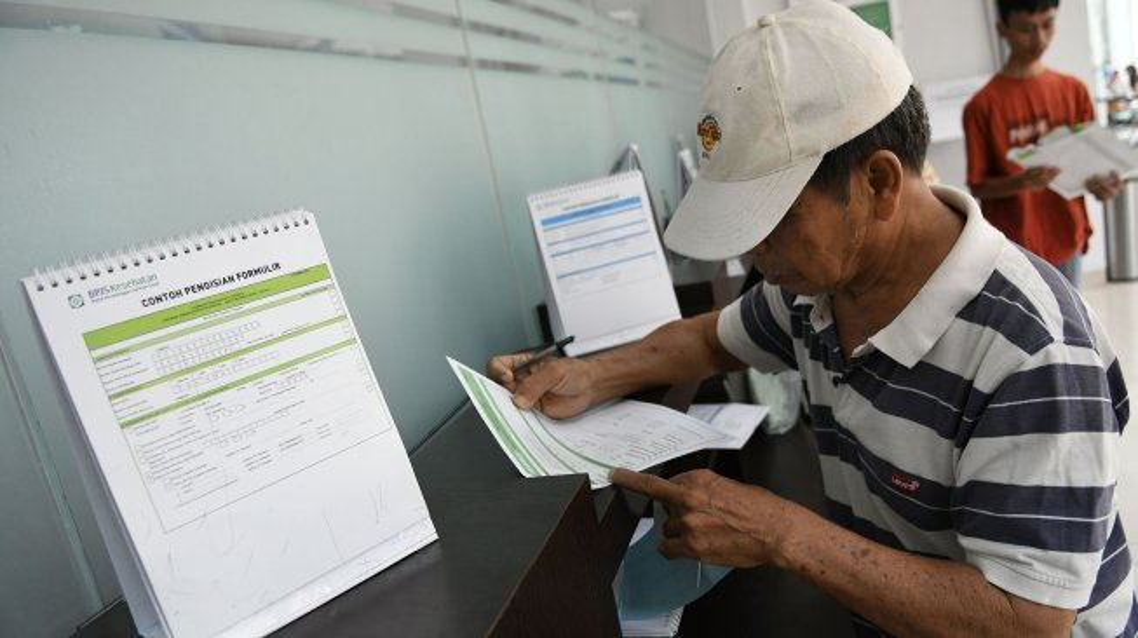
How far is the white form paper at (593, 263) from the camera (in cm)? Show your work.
Endpoints: (581, 182), (620, 346)
Real size ≈ 31.3 cm
Size in the image = √((620 - 581)² + (346 - 182)²) = 169 px
Focal length ≈ 800 px
Distance = focal length · real size / size in the image = 800 · 31.3 / 169 = 148.2 cm
